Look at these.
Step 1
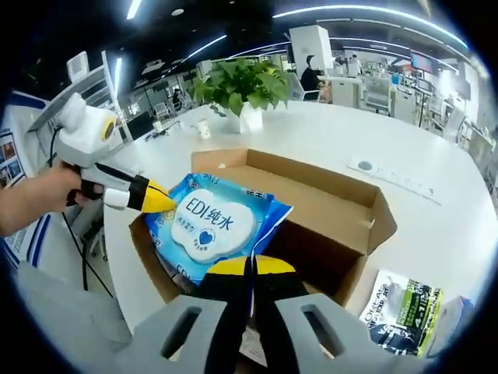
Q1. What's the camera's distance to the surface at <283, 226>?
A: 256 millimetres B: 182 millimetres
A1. B

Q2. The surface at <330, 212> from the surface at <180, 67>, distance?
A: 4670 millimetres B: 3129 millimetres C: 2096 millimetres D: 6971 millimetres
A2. D

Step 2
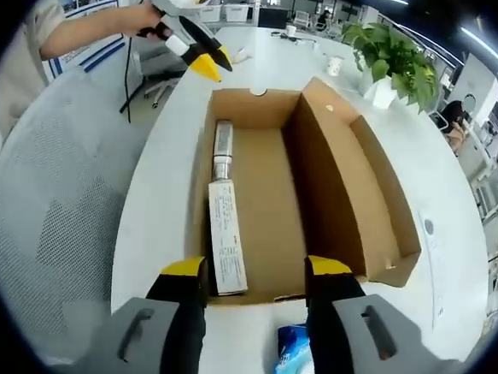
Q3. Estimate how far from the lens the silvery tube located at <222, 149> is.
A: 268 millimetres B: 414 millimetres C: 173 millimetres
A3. A

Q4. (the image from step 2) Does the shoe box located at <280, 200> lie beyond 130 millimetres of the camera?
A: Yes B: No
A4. A

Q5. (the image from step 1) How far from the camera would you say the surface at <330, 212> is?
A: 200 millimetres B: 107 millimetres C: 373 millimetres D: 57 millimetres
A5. A

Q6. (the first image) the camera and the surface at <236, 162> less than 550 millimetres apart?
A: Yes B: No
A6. A

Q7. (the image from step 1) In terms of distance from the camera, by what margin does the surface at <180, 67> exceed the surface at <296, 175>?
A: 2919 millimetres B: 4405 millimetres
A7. B

